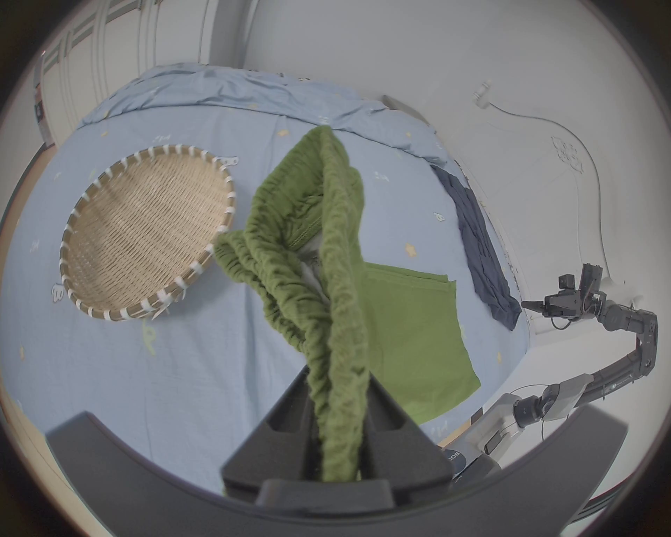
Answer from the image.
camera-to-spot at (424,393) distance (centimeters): 26
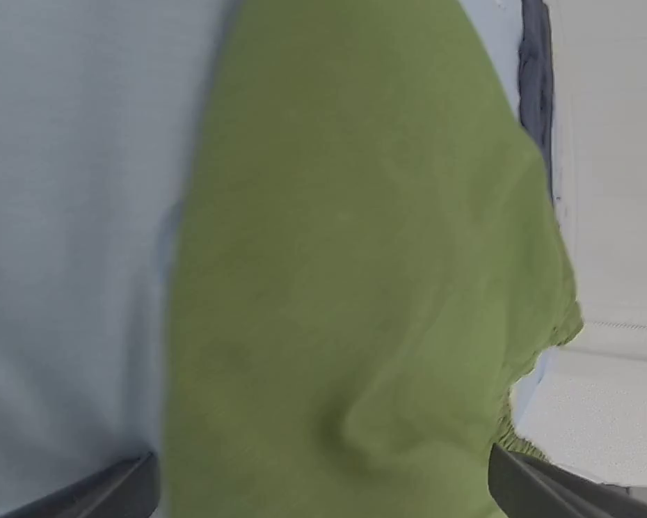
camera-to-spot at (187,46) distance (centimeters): 8
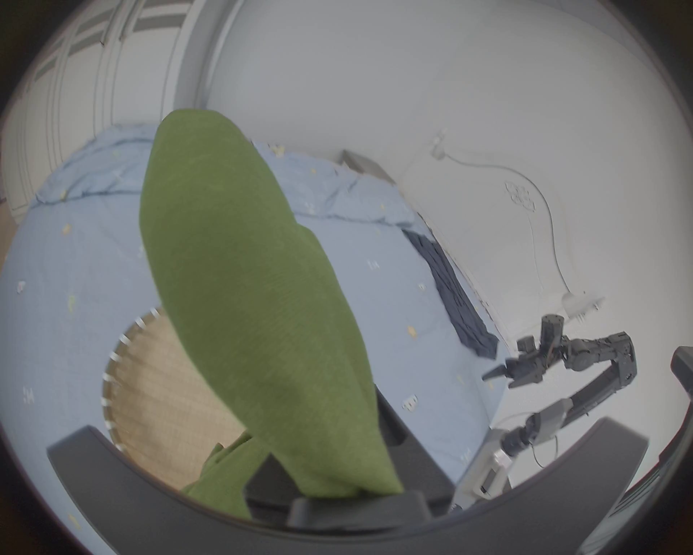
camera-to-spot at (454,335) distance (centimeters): 62
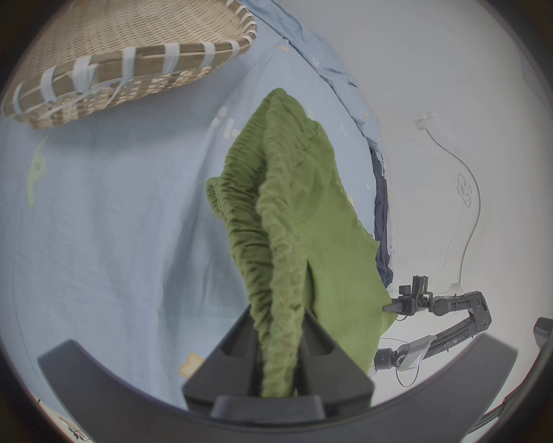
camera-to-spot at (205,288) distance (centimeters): 11
